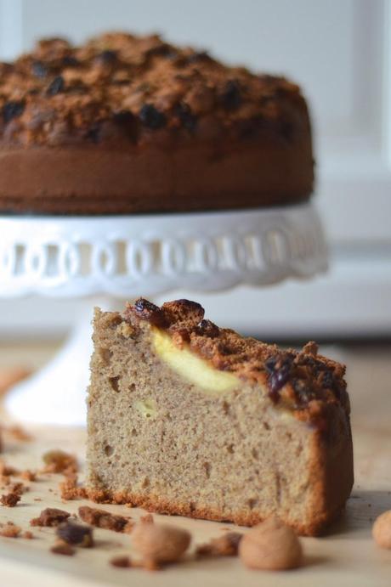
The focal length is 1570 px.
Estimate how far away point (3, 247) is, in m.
0.678
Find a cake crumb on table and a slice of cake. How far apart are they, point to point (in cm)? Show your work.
Cake crumb on table: at (104, 519), depth ≈ 54.7 cm
Slice of cake: at (215, 421), depth ≈ 55.9 cm
Offset across the image ≈ 5.1 cm
Depth offset = 55.9 − 54.7 = 1.2 cm
Straight-line distance = √(offset across the image² + depth offset²) = √(5.1² + 1.2²) = 5.2 cm
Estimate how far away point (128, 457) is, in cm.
58.0
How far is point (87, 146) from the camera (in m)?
0.664
